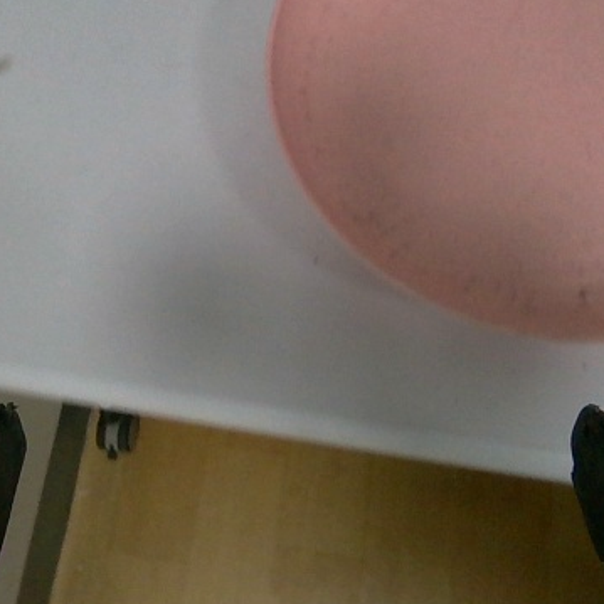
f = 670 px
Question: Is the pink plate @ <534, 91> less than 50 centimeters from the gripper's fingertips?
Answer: Yes

